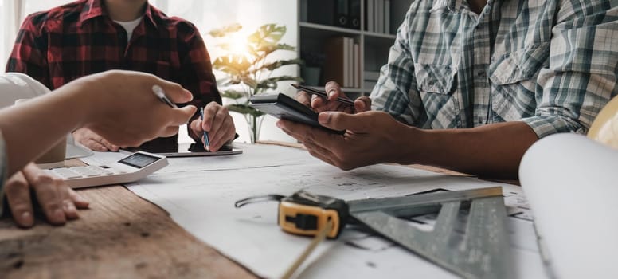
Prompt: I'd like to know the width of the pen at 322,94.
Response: 0.9 cm

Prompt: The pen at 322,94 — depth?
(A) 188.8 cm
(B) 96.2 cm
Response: B

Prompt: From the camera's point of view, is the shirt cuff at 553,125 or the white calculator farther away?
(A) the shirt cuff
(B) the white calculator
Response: A

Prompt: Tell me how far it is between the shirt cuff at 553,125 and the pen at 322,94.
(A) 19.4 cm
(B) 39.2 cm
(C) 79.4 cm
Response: B

